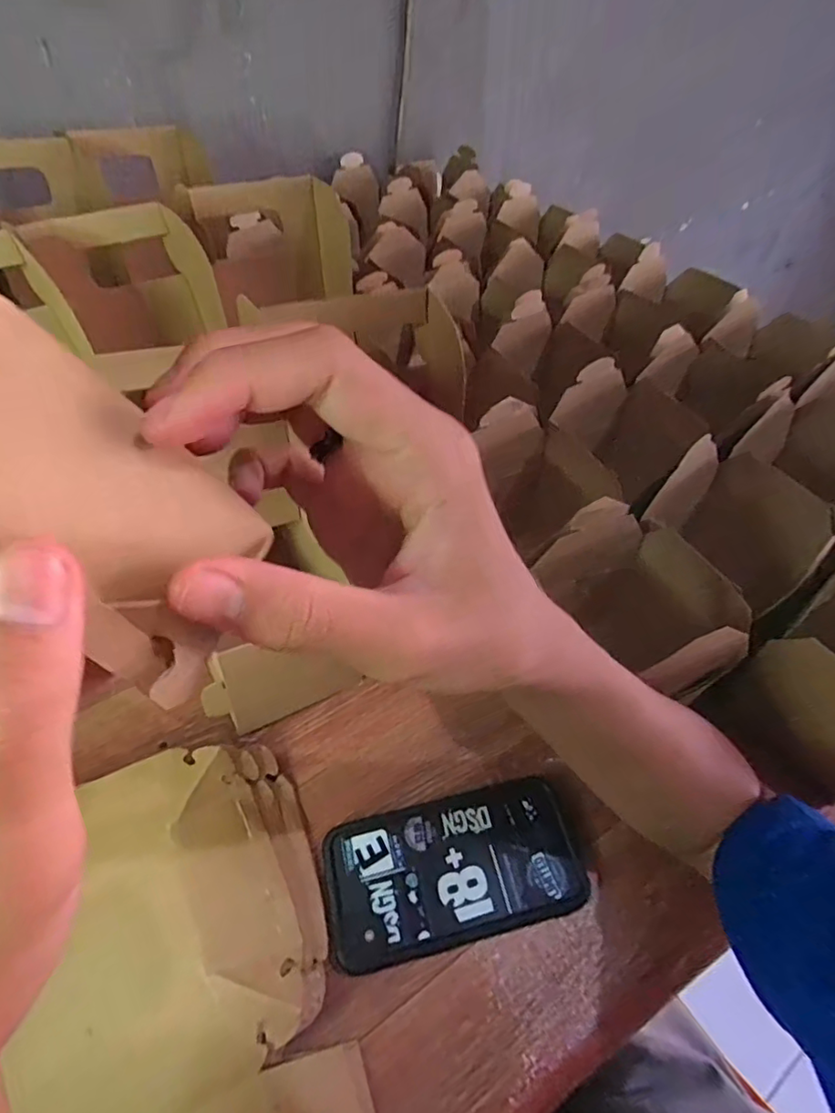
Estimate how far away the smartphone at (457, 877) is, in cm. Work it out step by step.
Edge pixels: (326, 909), (576, 836)
True size across the line of sight ~ 15.2 cm
Apparent size = sqrt((576 - 326)**2 + (909 - 836)**2) = 260 px
Focal length ~ 570 px
Distance from the camera = focal length * true size / apparent size = 570 * 15.2 / 260 = 33.3 cm
